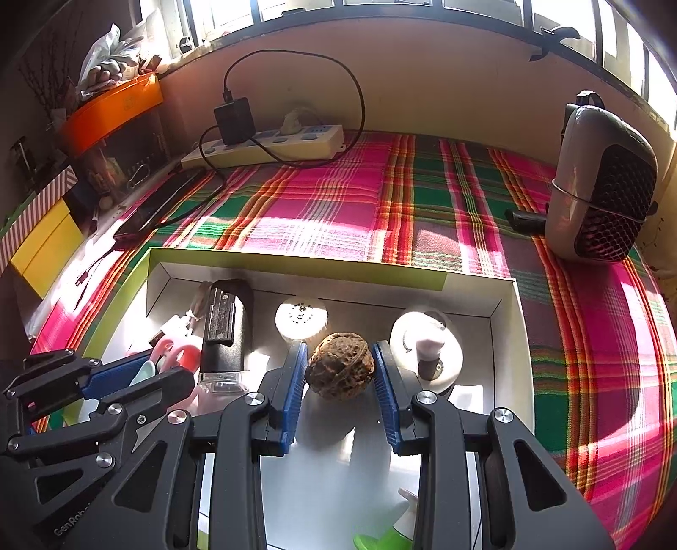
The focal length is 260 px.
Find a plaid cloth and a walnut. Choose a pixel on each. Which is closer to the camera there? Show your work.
Plaid cloth: pixel (424, 201), depth ≈ 21.9 cm
Walnut: pixel (339, 369), depth ≈ 10.2 cm
Compare the depths: 10.2 < 21.9
Answer: walnut
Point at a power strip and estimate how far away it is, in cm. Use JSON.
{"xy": [316, 142], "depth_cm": 27.8}
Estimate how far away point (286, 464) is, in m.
0.099
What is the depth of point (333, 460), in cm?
9.9
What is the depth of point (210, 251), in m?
0.147
